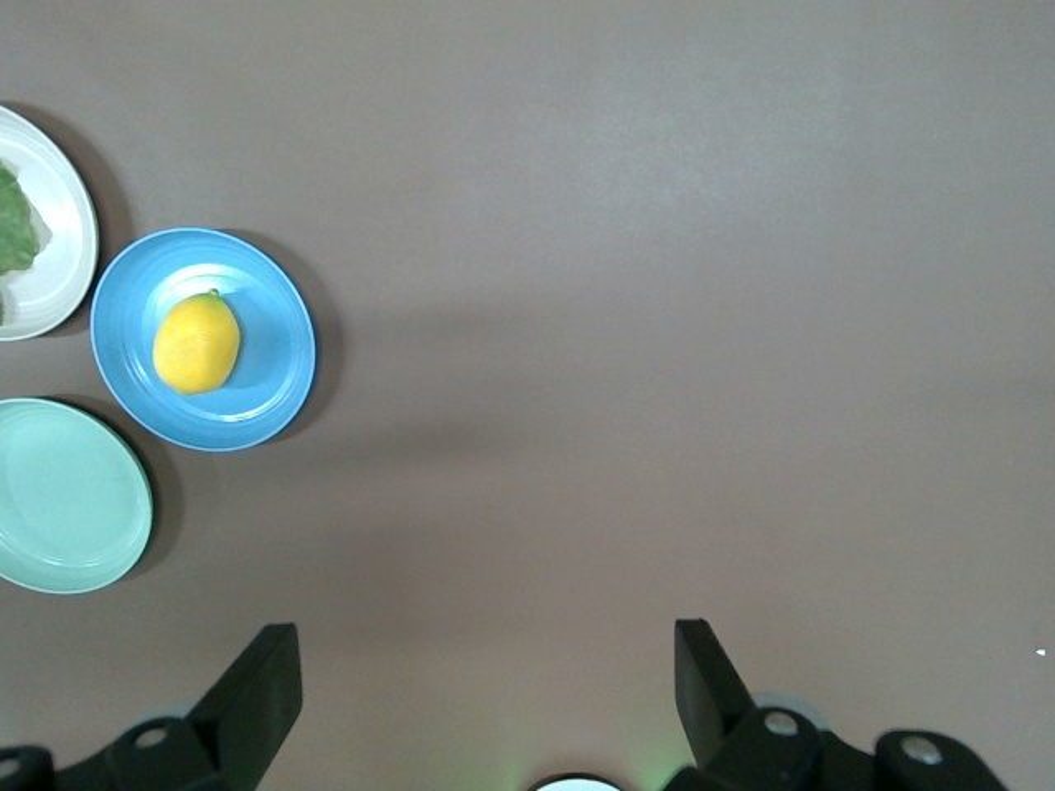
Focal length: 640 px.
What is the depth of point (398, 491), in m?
0.617
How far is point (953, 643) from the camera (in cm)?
63.6
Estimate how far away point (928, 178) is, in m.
0.534
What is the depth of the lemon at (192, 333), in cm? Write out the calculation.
Physical span: about 7.4 cm
Edges: (182, 303), (210, 389)
Span in the image = sqrt((210 - 182)^2 + (389 - 303)^2) = 90 px
Depth = focal length * physical span / span in the image = 640 * 7.4 / 90 = 52.6 cm
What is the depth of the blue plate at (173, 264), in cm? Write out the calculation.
Physical span: about 20.3 cm
Edges: (119, 255), (286, 422)
Span in the image = sqrt((286 - 119)^2 + (422 - 255)^2) = 236 px
Depth = focal length * physical span / span in the image = 640 * 20.3 / 236 = 55.1 cm
